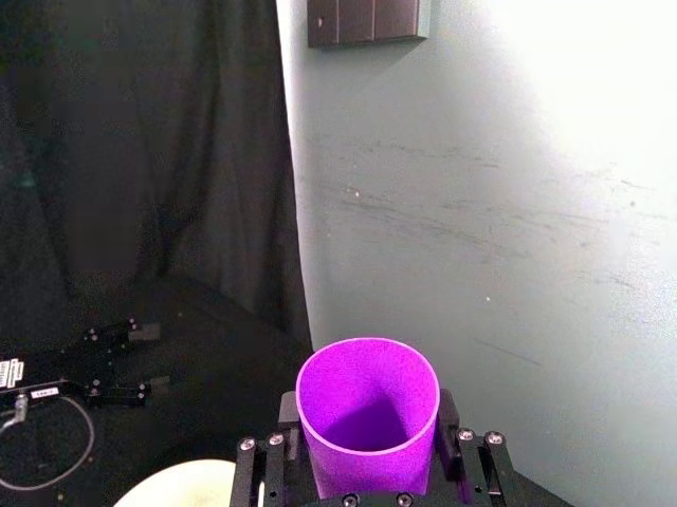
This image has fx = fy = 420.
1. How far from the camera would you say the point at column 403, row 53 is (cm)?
73.7 cm
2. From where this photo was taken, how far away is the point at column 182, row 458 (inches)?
18.6 in
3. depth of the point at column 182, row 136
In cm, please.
86.3 cm
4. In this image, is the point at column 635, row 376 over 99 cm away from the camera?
No
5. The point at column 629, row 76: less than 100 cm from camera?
Yes
